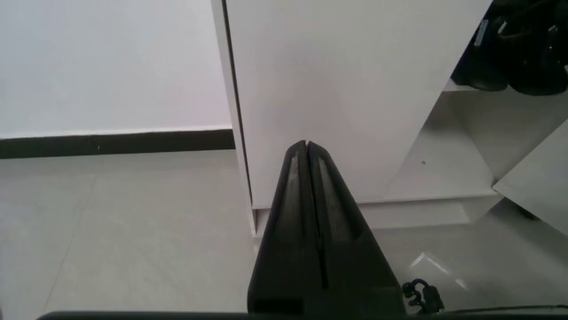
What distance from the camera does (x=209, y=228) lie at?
1.790ft

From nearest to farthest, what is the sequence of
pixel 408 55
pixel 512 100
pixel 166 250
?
pixel 408 55 → pixel 512 100 → pixel 166 250

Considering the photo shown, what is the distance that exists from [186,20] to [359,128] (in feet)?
1.029

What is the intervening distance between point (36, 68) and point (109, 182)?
234mm

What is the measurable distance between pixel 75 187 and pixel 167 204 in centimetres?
19.5

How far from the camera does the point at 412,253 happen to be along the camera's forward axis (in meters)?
0.532

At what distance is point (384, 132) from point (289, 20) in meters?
0.175

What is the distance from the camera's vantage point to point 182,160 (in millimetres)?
623

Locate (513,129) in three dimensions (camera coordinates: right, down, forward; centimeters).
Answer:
(33.5, -5.2, 41.5)

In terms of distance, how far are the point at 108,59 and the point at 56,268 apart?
0.368 m

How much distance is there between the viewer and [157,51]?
471mm

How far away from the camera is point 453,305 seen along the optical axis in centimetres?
47.9

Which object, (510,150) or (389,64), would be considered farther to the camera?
(510,150)

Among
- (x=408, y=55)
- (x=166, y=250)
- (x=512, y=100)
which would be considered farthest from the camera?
(x=166, y=250)

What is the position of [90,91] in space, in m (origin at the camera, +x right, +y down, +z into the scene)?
(-0.346, -0.133, 0.515)

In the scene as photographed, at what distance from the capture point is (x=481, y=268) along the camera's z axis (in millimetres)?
519

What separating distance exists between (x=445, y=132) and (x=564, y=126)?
16.9cm

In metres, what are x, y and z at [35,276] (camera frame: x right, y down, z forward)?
(-0.419, 0.188, 0.486)

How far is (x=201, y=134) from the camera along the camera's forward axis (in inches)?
23.77

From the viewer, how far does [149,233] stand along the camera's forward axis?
1.758ft

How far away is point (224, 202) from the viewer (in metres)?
0.576

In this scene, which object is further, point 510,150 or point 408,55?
point 510,150

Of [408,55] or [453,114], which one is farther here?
[453,114]
